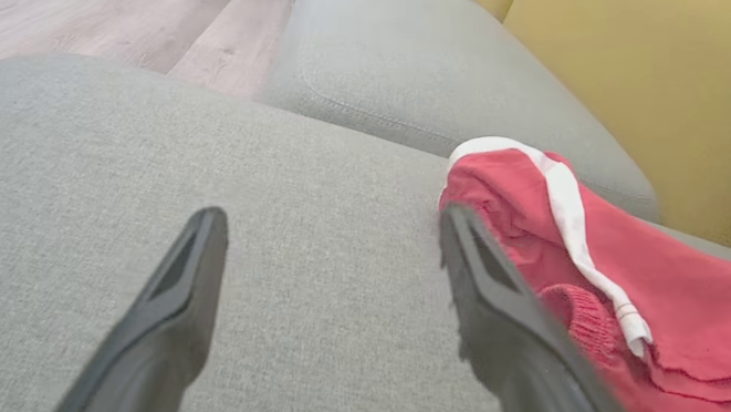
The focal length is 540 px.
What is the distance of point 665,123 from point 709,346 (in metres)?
0.625

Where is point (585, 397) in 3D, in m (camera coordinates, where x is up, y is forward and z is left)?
(-0.023, 0.068, -0.026)

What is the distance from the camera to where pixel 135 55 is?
51.21 inches

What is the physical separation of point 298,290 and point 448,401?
0.302 feet

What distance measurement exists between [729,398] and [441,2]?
1187 mm

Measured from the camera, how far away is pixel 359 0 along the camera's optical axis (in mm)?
1040

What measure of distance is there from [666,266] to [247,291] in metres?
0.256

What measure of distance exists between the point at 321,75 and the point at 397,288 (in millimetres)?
437

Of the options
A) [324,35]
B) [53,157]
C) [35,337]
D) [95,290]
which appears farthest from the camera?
[324,35]

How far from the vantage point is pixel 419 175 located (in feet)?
1.502

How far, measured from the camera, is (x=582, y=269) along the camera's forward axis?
0.993 ft

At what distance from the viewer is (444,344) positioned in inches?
11.50

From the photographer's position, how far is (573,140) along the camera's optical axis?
2.542 ft

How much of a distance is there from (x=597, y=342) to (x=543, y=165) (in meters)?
0.127

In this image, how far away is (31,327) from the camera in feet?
0.720

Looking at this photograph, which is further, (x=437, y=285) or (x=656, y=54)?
(x=656, y=54)

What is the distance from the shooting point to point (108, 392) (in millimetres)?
68

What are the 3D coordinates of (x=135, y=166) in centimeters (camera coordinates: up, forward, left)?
(2.5, 33.2, 14.6)

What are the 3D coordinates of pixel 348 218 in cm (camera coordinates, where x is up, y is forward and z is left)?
(-0.8, 35.8, 1.2)

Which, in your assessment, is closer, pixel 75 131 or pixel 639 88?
pixel 75 131

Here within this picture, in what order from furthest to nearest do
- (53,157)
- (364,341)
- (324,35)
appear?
(324,35), (53,157), (364,341)

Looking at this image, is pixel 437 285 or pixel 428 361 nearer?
pixel 428 361

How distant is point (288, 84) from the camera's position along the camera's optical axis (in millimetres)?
699
